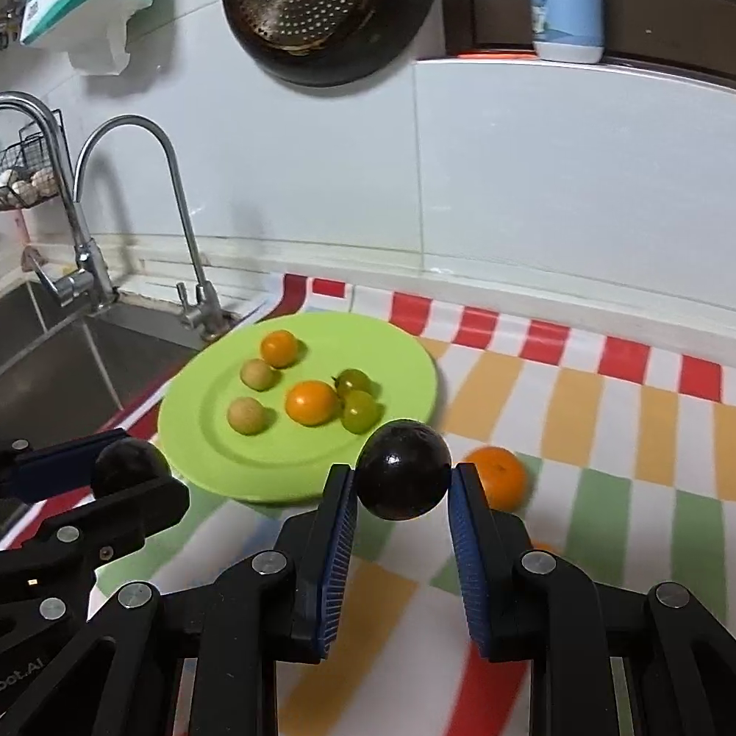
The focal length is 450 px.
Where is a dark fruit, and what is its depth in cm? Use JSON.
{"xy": [405, 465], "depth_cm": 10.9}
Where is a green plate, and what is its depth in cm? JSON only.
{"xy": [279, 465], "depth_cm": 28.9}
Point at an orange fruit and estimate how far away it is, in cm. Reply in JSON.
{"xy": [504, 475], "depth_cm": 24.4}
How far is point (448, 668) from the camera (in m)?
0.18
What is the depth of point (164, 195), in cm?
54.0
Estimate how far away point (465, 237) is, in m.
0.40
